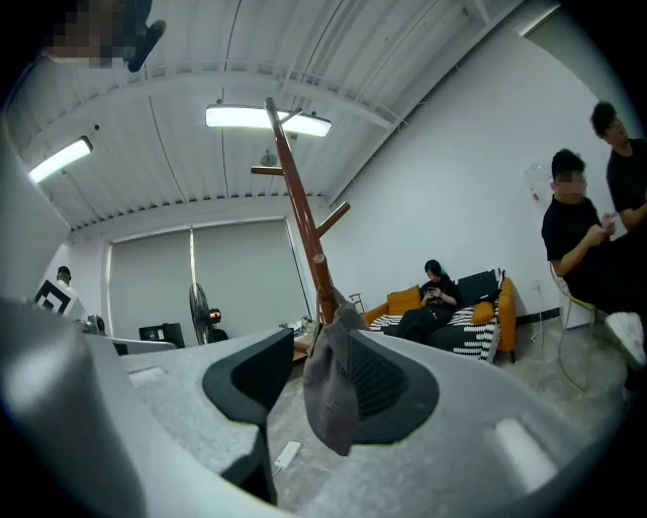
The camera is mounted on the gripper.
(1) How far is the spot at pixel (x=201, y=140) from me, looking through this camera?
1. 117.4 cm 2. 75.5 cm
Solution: 1
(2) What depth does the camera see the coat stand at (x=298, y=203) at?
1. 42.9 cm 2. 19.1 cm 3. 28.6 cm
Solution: 3
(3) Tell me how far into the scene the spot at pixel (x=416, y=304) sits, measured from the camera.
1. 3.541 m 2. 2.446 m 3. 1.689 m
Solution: 3
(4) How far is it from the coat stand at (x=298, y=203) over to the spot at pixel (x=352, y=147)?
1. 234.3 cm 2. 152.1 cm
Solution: 1
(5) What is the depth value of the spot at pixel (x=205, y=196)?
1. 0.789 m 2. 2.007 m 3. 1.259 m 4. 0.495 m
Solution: 2
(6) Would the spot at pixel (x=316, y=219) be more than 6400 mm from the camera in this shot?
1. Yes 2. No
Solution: 2
